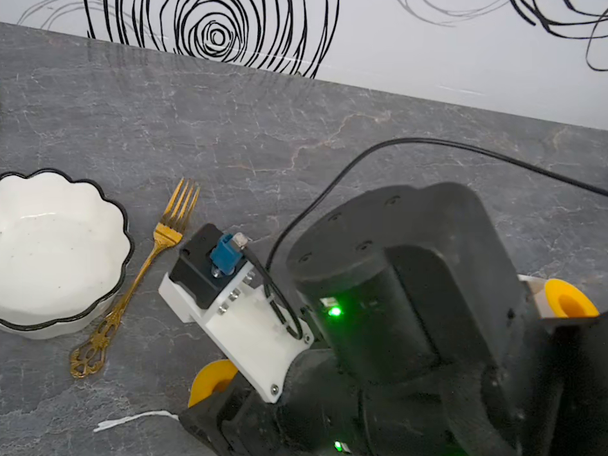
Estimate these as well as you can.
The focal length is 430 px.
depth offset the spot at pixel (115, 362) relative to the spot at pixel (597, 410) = 16.4 cm.
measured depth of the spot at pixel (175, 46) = 58.2 cm.
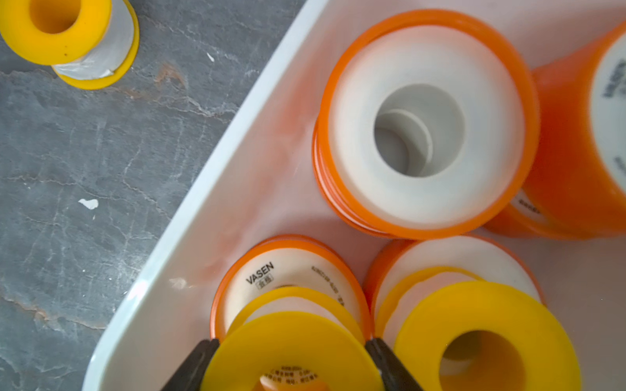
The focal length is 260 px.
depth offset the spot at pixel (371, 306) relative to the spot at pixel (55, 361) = -2.2 cm.
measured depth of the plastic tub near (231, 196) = 9.5 cm.
